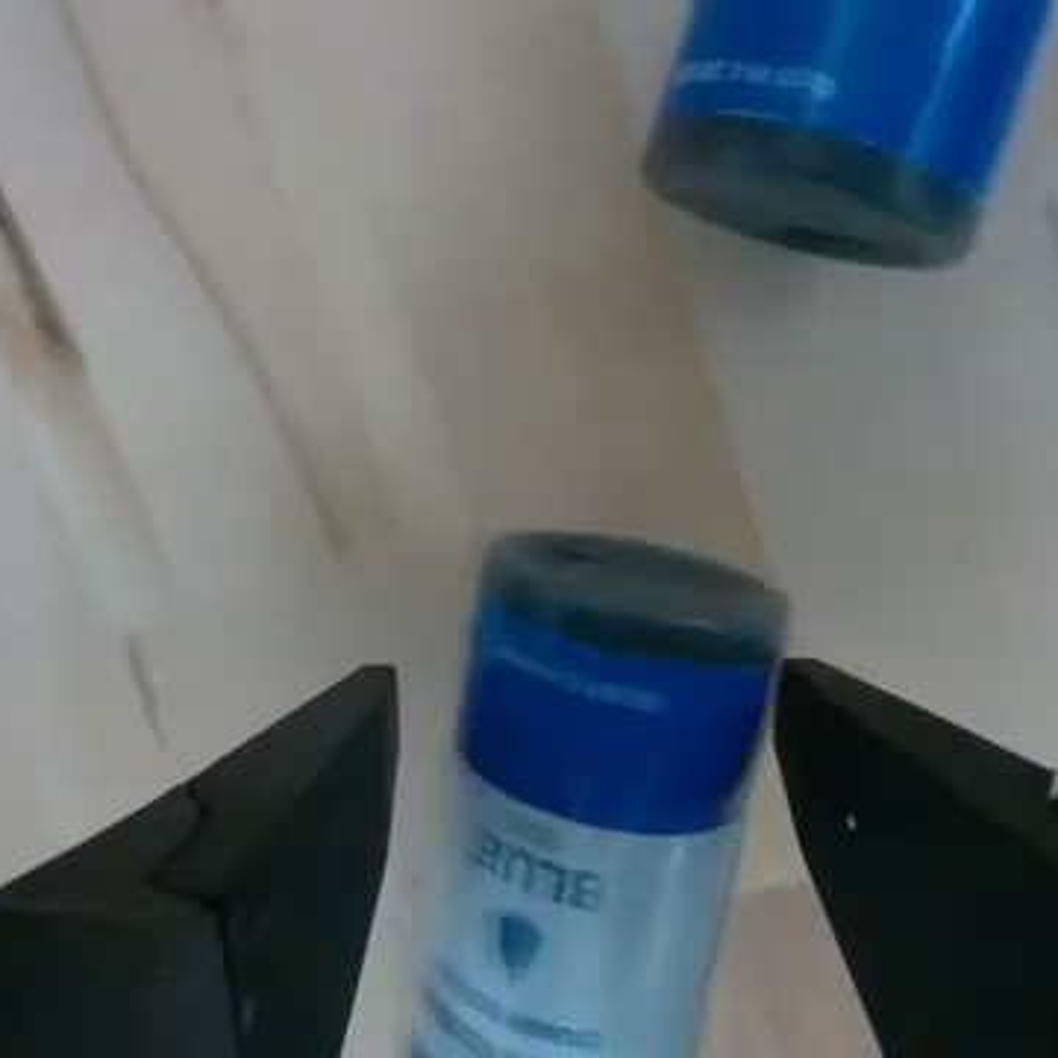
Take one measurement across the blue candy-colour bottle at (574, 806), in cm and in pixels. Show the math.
Physical span ≈ 2.8 cm
Edge pixels: (459, 789), (738, 830)
Span in pixels = √((738 − 459)² + (830 − 789)²) = 282 px
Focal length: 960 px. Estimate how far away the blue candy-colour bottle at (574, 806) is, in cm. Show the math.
Depth = focal length × physical span / span in pixels = 960 × 2.8 / 282 = 9.5 cm
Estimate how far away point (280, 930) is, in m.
0.067
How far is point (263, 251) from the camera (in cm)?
12.2
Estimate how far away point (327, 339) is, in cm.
12.4
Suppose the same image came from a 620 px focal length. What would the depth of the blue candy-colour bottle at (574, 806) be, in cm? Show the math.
Depth = focal length × physical span / span in pixels = 620 × 2.8 / 282 = 6.2 cm
